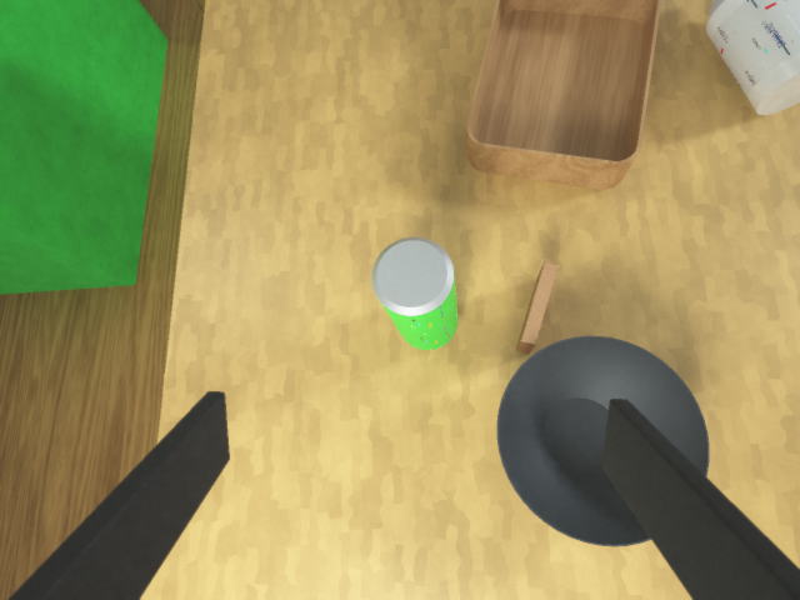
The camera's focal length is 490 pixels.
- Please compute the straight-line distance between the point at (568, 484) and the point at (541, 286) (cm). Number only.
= 15.4
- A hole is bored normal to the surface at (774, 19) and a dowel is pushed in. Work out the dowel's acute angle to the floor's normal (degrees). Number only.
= 23
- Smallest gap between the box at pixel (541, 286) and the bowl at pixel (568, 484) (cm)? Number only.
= 0.8
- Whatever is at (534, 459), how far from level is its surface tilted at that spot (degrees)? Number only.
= 41
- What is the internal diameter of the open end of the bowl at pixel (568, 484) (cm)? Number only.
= 13.8
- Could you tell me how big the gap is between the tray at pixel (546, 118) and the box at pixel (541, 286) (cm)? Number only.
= 9.6
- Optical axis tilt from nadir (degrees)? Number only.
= 18
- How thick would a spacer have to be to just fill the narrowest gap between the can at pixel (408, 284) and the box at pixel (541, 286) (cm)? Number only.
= 5.3
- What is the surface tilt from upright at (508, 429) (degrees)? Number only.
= 32
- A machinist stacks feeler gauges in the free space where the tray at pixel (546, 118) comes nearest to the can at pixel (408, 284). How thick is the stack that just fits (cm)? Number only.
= 12.9
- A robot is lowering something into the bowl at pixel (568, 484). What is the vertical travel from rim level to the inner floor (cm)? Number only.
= 5.5
